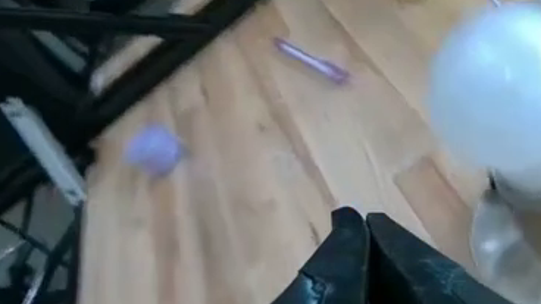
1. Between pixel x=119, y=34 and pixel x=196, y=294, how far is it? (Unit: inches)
14 inches
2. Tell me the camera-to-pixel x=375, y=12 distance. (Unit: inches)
18 inches
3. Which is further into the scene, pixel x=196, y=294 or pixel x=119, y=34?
pixel x=119, y=34
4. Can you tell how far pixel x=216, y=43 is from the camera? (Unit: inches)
24 inches
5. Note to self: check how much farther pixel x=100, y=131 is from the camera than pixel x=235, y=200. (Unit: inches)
10 inches
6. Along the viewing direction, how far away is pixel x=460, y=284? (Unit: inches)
3 inches
